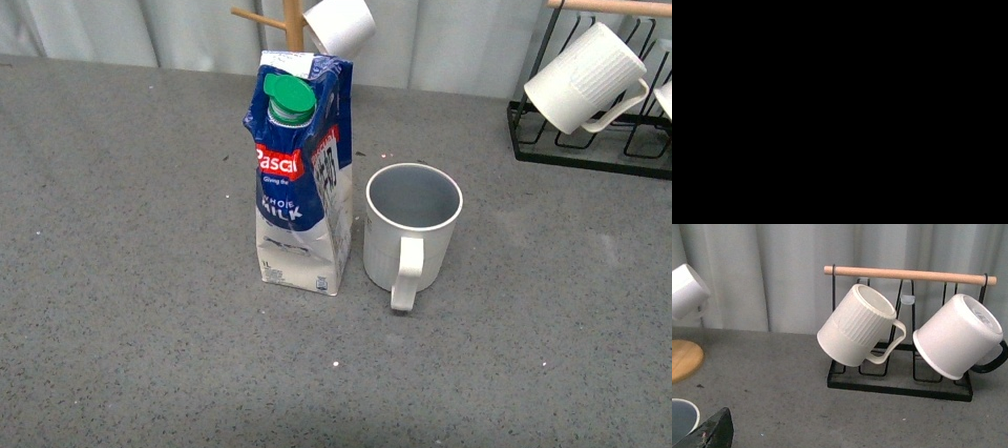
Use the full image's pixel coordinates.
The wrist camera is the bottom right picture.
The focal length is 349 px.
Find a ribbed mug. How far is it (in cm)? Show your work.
Position in the image: (859, 328)
Endpoints: (839, 363), (888, 299)
Size in pixels = sqrt((888 - 839)^2 + (363 - 299)^2) = 81 px
Actual size: about 11.6 cm
Depth = focal length * actual size / size in pixels = 349 * 11.6 / 81 = 50.0 cm
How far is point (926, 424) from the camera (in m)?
0.49
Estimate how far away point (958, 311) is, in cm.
45.0
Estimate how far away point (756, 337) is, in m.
0.69
